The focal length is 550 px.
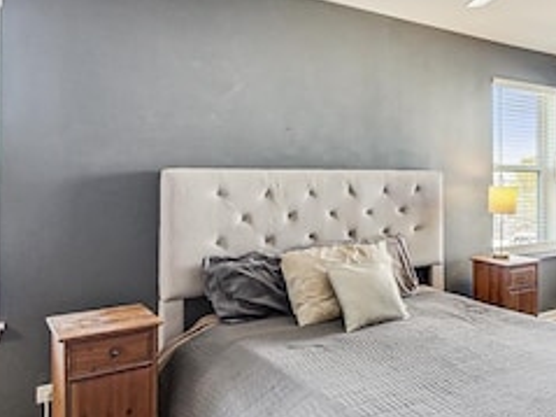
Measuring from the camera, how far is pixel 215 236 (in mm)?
3198

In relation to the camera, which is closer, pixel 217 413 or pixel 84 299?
pixel 217 413

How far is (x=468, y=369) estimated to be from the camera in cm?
210

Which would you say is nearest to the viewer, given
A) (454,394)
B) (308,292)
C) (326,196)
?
(454,394)

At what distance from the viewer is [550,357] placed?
2136mm

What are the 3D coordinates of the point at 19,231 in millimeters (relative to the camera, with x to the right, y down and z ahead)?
(-1157, 95, 2962)

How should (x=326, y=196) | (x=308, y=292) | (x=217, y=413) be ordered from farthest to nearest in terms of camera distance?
1. (x=326, y=196)
2. (x=308, y=292)
3. (x=217, y=413)

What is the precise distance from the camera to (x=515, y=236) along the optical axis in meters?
4.57

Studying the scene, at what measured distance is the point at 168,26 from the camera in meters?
3.20

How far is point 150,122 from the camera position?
10.5 feet

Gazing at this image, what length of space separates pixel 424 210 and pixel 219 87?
5.36ft

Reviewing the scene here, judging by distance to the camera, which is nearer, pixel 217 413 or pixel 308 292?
pixel 217 413

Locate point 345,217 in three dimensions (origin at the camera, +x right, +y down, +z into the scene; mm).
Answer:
(480, 53, 3555)

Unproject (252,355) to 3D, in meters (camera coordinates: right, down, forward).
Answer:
(-0.07, 0.61, 2.45)

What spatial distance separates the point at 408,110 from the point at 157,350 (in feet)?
7.87

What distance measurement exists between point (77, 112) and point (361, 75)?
1.79 metres

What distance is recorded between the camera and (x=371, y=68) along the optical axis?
150 inches

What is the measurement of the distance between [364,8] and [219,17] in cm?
103

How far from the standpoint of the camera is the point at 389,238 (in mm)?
3590

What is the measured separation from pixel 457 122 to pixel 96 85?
8.55 feet

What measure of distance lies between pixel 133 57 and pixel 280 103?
34.4 inches

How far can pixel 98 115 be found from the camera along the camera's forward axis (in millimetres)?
3077
